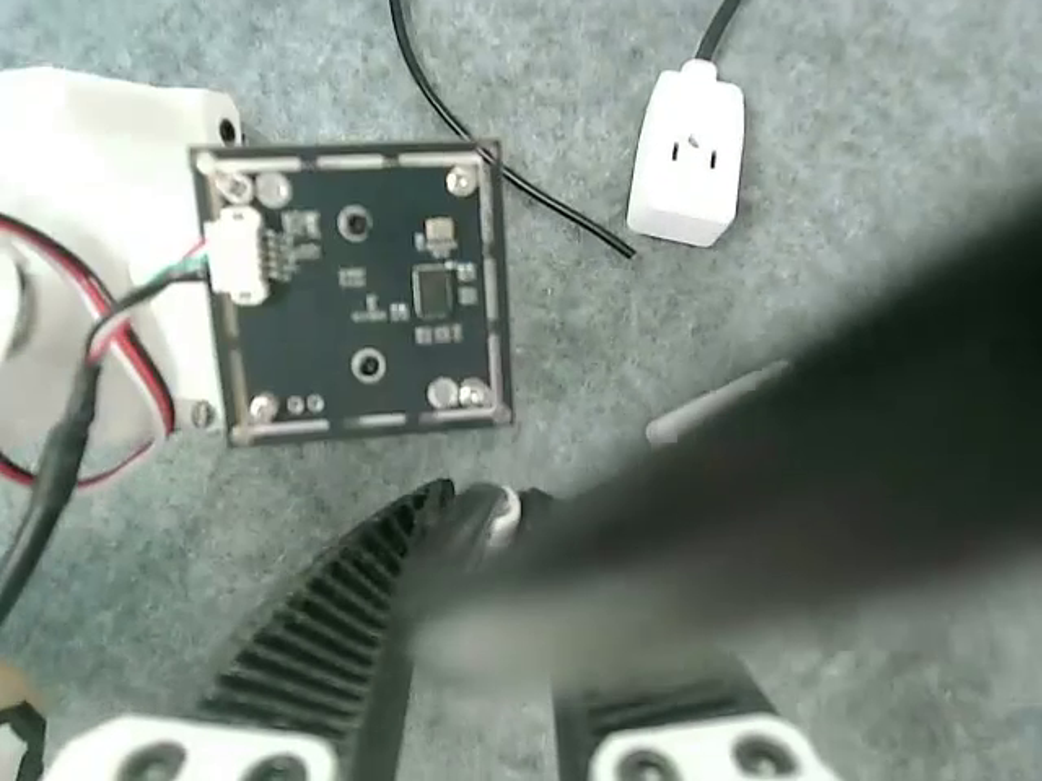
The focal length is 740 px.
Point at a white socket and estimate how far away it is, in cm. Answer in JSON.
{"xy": [692, 150], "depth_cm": 22.8}
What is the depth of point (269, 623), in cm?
9.1
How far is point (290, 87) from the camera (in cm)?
25.1
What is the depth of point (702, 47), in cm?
25.3
